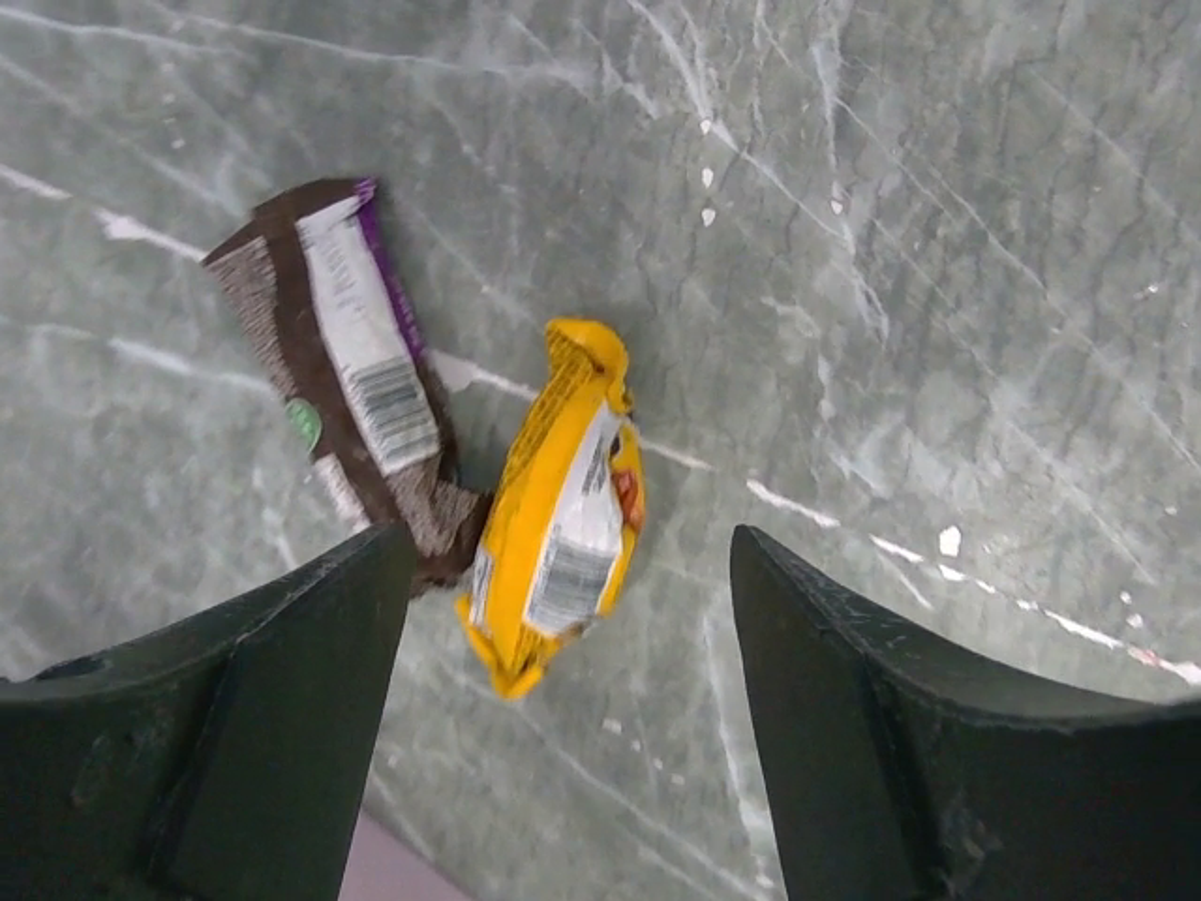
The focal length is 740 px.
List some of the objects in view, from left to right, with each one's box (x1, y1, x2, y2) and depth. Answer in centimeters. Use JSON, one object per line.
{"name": "brown snack bar wrapper", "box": [203, 178, 492, 595], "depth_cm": 21.5}
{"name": "yellow candy bar", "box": [456, 319, 646, 700], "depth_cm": 20.3}

